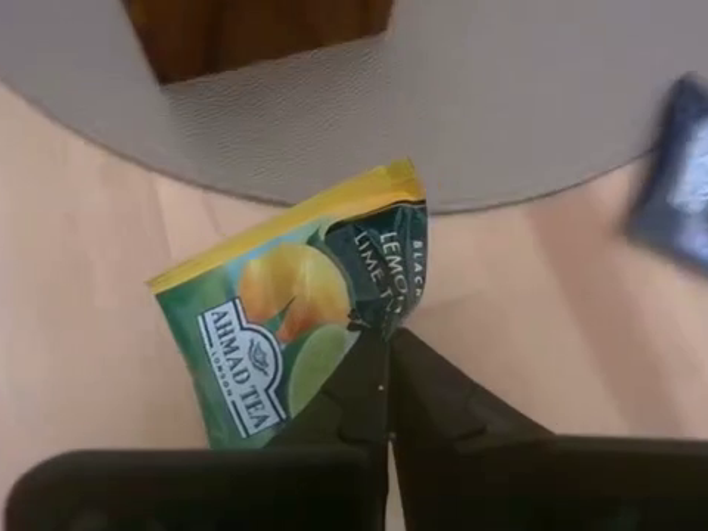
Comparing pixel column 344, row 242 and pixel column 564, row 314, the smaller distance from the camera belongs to pixel column 344, row 242.
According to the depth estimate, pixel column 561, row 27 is 18 centimetres from the camera.
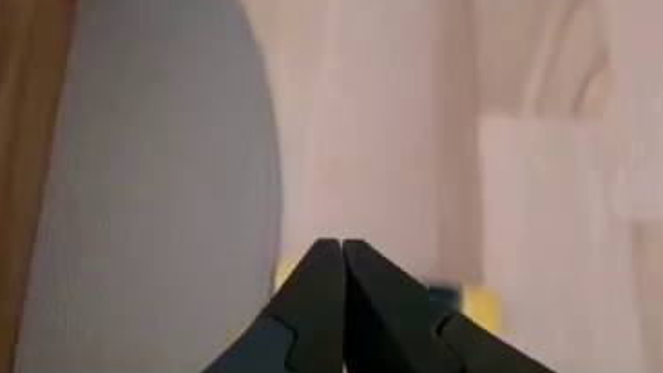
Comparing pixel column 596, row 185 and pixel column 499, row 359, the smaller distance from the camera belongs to pixel column 499, row 359.
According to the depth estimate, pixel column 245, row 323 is 17 centimetres from the camera.
